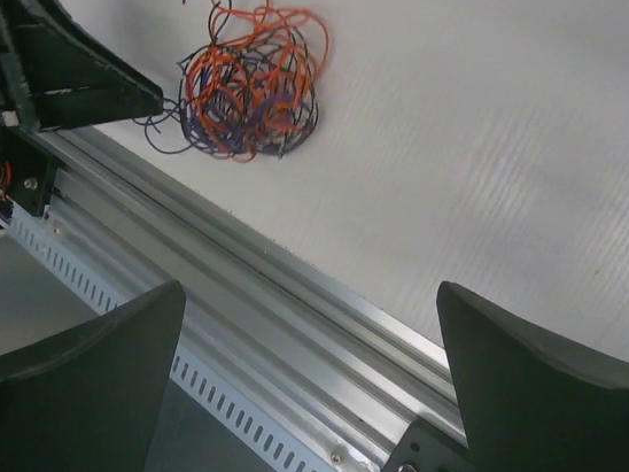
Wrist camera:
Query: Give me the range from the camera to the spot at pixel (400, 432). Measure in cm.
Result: 30.7 cm.
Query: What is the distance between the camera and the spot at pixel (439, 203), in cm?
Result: 28.4 cm.
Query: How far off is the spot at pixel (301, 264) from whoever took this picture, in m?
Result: 0.334 m.
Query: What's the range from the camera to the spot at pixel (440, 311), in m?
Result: 0.150 m.
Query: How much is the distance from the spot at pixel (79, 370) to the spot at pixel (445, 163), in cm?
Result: 24.3 cm.
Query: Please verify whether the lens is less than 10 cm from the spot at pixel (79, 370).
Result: Yes.
